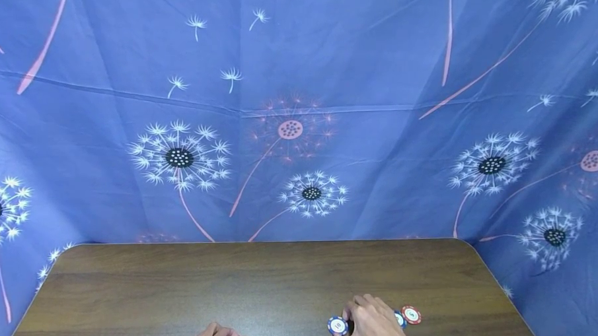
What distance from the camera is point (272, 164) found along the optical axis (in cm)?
58.5

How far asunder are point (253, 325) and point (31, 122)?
22.01 inches

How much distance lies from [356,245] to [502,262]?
372mm

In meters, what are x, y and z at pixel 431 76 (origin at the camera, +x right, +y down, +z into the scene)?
(0.199, -0.152, 0.492)

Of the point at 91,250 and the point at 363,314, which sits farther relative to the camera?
the point at 91,250

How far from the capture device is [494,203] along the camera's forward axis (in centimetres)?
76.6

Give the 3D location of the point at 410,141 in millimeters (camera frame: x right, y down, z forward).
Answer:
(201, -52, 582)

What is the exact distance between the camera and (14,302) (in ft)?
1.73

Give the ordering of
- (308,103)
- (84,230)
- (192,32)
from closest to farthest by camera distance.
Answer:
(192,32), (308,103), (84,230)

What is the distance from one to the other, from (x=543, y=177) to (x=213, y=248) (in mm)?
759

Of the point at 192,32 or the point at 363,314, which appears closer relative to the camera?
the point at 192,32

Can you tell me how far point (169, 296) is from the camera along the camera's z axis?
2.001 ft

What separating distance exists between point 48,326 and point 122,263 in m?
0.17

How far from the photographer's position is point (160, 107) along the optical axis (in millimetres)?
476

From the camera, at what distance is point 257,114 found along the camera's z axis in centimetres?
50.7

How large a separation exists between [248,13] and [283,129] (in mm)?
200

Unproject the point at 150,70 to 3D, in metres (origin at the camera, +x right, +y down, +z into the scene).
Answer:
(-0.214, -0.157, 0.435)

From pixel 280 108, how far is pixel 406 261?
1.749ft

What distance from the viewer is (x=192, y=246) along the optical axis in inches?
28.17

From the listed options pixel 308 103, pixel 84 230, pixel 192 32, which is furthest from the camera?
pixel 84 230

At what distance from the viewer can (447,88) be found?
51.4 cm

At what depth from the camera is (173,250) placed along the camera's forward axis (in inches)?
27.70

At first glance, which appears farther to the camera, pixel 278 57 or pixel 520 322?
pixel 520 322
